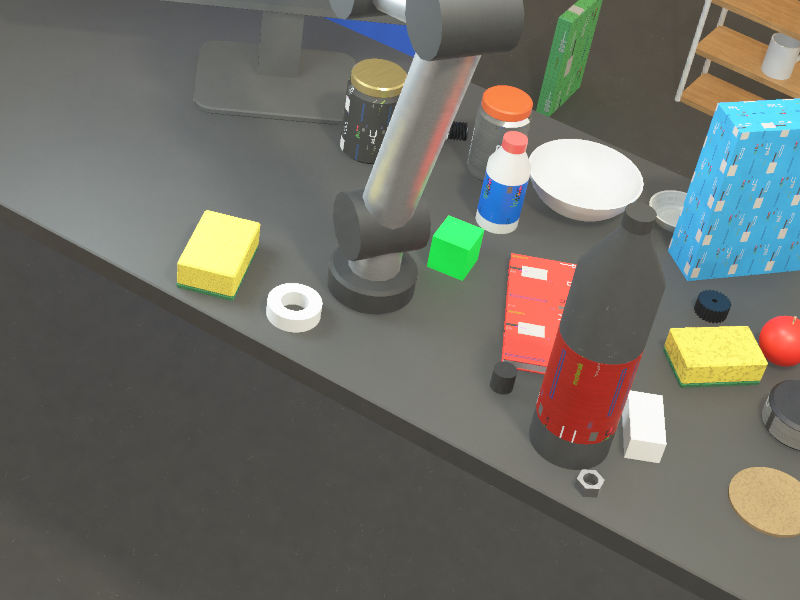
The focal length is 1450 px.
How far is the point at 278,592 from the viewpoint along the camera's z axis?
2.288 metres

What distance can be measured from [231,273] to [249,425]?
96.5 cm

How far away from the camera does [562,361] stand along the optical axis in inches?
56.87

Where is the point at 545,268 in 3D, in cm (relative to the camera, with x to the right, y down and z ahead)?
(17.5, -3.8, 174.3)

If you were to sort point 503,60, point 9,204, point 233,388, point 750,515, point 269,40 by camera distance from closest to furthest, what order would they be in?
point 750,515
point 9,204
point 269,40
point 233,388
point 503,60

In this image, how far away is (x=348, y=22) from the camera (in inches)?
108.43

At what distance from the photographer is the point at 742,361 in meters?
1.632

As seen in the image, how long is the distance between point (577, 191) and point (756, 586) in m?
0.633

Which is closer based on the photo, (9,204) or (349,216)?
(349,216)

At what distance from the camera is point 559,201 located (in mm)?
1793

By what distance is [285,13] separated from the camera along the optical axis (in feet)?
6.285

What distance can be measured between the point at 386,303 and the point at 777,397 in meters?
0.447

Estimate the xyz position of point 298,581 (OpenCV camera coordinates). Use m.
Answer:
(-0.162, 0.449, 2.309)

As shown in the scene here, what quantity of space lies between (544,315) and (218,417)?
1.018 meters

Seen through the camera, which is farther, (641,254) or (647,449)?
(647,449)

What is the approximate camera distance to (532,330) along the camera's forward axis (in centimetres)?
165.6

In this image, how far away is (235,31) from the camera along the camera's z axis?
207.0 cm
